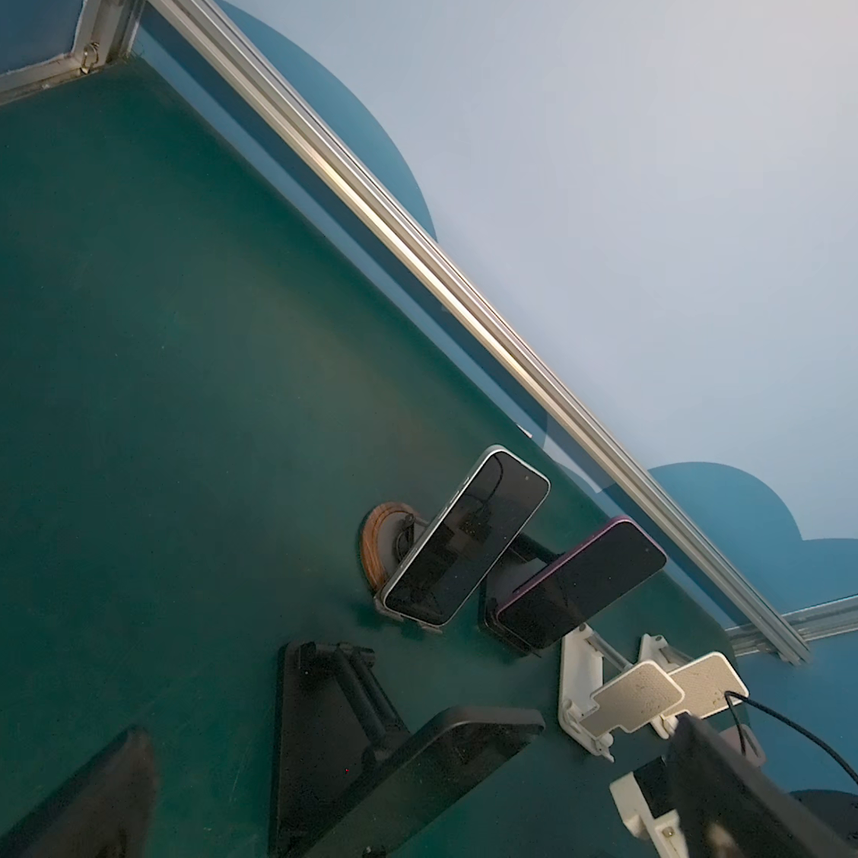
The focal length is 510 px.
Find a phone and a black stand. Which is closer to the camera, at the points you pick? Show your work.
Phone: pixel (449, 558), depth: about 37.9 cm
Black stand: pixel (369, 780), depth: about 23.5 cm
Comparison: 23.5 < 37.9
Closer to the camera: black stand
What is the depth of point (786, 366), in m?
0.56
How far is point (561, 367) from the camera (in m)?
0.61
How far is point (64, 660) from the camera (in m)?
0.25
